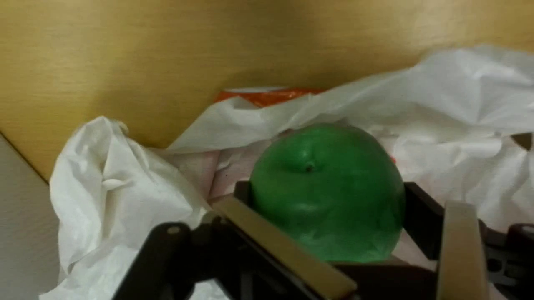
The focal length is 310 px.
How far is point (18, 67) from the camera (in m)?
0.29
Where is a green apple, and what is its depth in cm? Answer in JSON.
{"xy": [326, 166], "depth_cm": 14.0}
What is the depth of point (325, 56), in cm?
23.9
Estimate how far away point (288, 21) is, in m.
0.24
